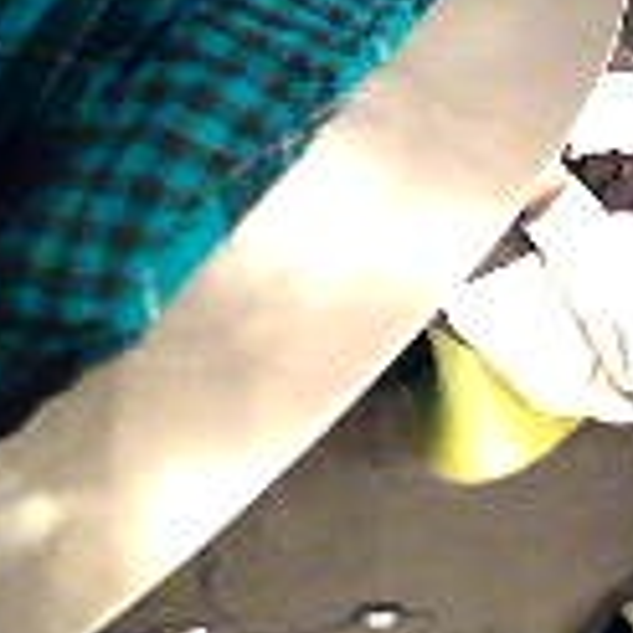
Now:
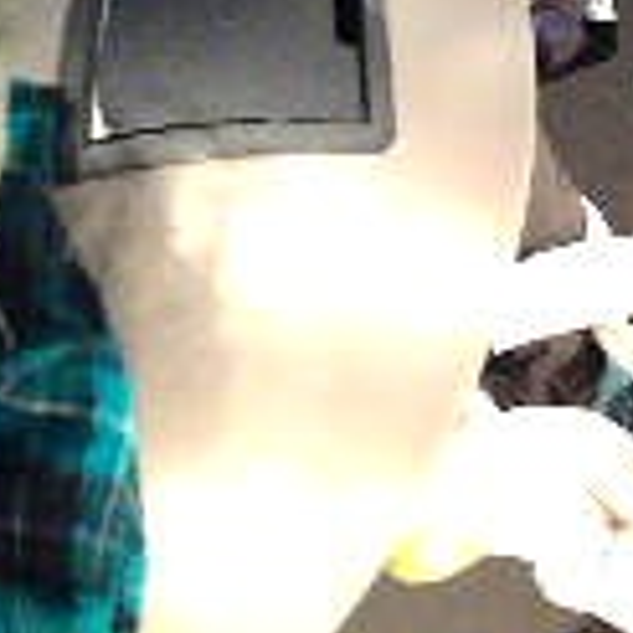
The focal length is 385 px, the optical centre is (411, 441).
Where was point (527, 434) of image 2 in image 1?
[619, 233]
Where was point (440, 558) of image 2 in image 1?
[508, 443]
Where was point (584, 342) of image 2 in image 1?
out of view
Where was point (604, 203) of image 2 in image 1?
hidden
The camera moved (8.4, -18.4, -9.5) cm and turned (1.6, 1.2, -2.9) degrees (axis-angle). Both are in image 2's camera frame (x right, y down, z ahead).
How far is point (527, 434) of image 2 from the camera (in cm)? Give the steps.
Match in image 1: (619, 233)
Lens distortion: too large to triangulate
Estimated depth ≈ 44.3 cm
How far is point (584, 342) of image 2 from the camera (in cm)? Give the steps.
Match in image 1: out of view, so can't triangulate
Estimated depth ≈ 51.0 cm
